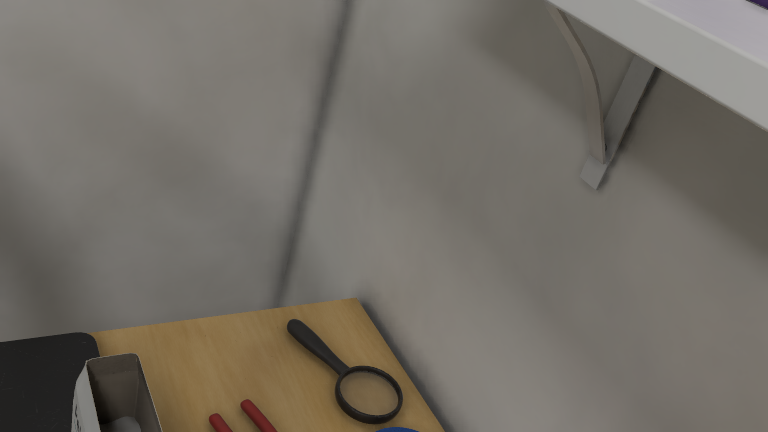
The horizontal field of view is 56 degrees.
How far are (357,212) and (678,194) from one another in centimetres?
53.6

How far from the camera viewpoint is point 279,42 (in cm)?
101.4

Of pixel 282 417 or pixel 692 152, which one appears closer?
pixel 692 152

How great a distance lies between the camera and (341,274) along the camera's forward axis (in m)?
1.092

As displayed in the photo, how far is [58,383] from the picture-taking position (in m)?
0.753

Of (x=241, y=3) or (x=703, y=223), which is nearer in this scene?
(x=703, y=223)

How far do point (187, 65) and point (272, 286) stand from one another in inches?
18.15

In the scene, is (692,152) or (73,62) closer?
(692,152)

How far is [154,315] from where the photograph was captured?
1.197 metres

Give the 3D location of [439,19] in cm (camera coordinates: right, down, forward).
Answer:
(6.5, -23.1, 84.2)

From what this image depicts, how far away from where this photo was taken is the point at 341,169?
3.521ft

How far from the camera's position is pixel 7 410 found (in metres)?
0.711

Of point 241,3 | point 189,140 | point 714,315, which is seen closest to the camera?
point 714,315

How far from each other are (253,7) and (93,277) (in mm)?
480

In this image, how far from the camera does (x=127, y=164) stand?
101.4 cm

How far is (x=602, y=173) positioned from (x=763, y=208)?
0.148 meters

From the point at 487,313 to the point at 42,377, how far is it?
18.92 inches

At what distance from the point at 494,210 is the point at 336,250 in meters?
0.383

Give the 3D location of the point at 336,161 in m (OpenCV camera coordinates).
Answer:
(-0.072, -0.083, 1.085)

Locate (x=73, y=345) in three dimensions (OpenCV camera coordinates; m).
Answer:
(-0.347, 0.145, 0.801)

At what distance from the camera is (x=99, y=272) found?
3.600ft

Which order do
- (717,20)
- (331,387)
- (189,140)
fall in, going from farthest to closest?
(189,140), (331,387), (717,20)

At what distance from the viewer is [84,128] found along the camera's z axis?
95.5cm
